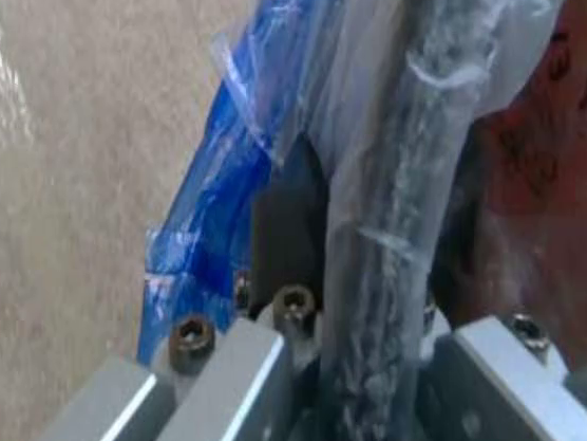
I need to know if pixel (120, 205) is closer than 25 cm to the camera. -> no
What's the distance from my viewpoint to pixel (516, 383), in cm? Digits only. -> 8.0
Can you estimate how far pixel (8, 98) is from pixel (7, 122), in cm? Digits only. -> 1.5
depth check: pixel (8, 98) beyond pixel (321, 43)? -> yes
